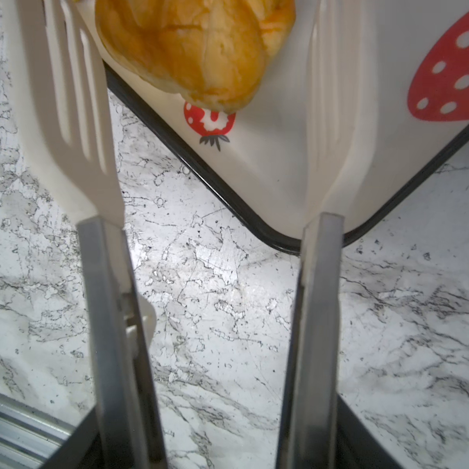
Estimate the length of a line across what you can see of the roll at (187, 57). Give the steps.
True size ≈ 7.1 cm
Edge pixels: (111, 57), (273, 57)
Apparent size = 273 - 111 = 162 px
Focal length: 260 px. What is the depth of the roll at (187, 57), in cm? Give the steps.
Depth = focal length × true size / apparent size = 260 × 7.1 / 162 = 11.4 cm
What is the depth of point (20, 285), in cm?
20.4
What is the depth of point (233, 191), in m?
0.15
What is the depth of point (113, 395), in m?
0.06
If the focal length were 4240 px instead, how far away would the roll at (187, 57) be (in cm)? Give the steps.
Depth = focal length × true size / apparent size = 4240 × 7.1 / 162 = 185.8 cm
